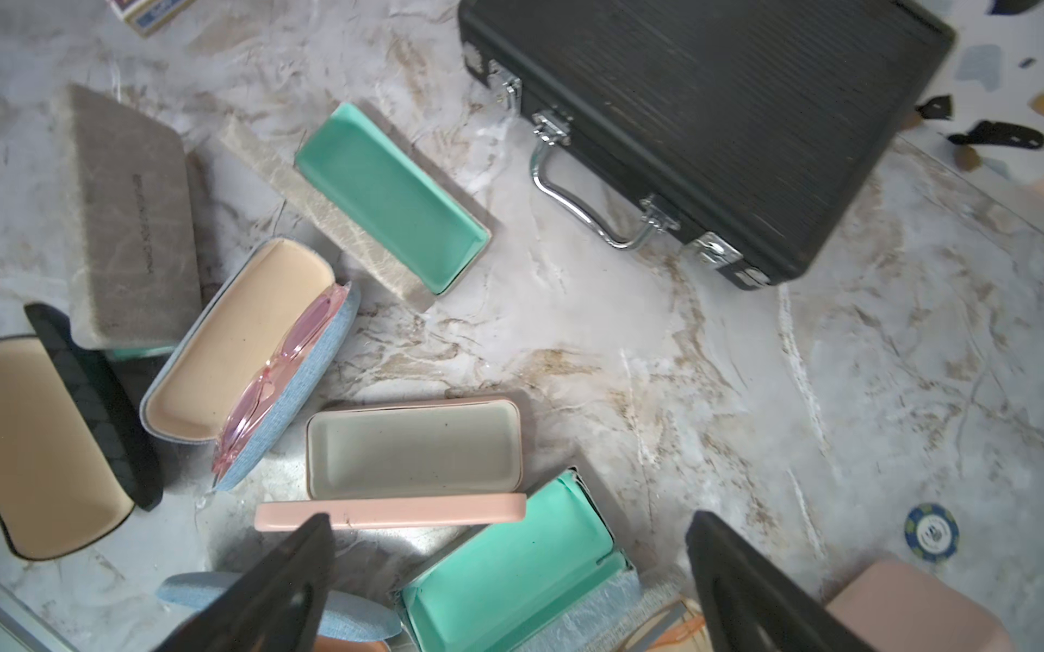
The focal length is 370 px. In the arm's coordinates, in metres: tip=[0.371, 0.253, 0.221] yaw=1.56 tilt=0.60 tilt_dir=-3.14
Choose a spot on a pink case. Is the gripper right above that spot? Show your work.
Pink case: pixel (412, 446)
Where the gripper would land: (519, 430)
Error right in the picture ≈ -0.085 m
Error up in the picture ≈ -0.014 m
Picture right, in the arm's axes = (cos(yaw), sin(yaw)) = (cos(1.56), sin(1.56)) = (0.011, 1.000)
Picture up, in the arm's axes = (-sin(yaw), cos(yaw)) = (-1.000, 0.011)
Move = error right × picture right + error up × picture up = -0.085 × (0.011, 1.000) + (-0.014) × (-1.000, 0.011) = (0.013, -0.085) m
Goal = tip + move = (0.371, 0.253) + (0.013, -0.085) = (0.384, 0.168) m
Distance to move = √(0.013² + (-0.085)²) = 0.086 m
Lined up (within 0.02 m)? 0.086 ≥ 0.02, so no
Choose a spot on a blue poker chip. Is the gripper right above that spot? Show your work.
Blue poker chip: pixel (931, 530)
Where the gripper would land: (519, 430)
Error right in the picture ≈ 0.326 m
Error up in the picture ≈ -0.071 m
Picture right, in the arm's axes = (cos(yaw), sin(yaw)) = (cos(1.56), sin(1.56)) = (0.011, 1.000)
Picture up, in the arm's axes = (-sin(yaw), cos(yaw)) = (-1.000, 0.011)
Move = error right × picture right + error up × picture up = 0.326 × (0.011, 1.000) + (-0.071) × (-1.000, 0.011) = (0.075, 0.325) m
Goal = tip + move = (0.371, 0.253) + (0.075, 0.325) = (0.446, 0.578) m
Distance to move = √(0.075² + 0.325²) = 0.334 m
Lined up (within 0.02 m)? 0.334 ≥ 0.02, so no
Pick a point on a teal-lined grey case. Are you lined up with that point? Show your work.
Teal-lined grey case: pixel (389, 197)
Where the gripper would land: (519, 430)
Error right in the picture ≈ -0.108 m
Error up in the picture ≈ 0.175 m
Picture right, in the arm's axes = (cos(yaw), sin(yaw)) = (cos(1.56), sin(1.56)) = (0.011, 1.000)
Picture up, in the arm's axes = (-sin(yaw), cos(yaw)) = (-1.000, 0.011)
Move = error right × picture right + error up × picture up = -0.108 × (0.011, 1.000) + 0.175 × (-1.000, 0.011) = (-0.176, -0.106) m
Goal = tip + move = (0.371, 0.253) + (-0.176, -0.106) = (0.195, 0.147) m
Distance to move = √((-0.176)² + (-0.106)²) = 0.205 m
Lined up (within 0.02 m)? 0.205 ≥ 0.02, so no
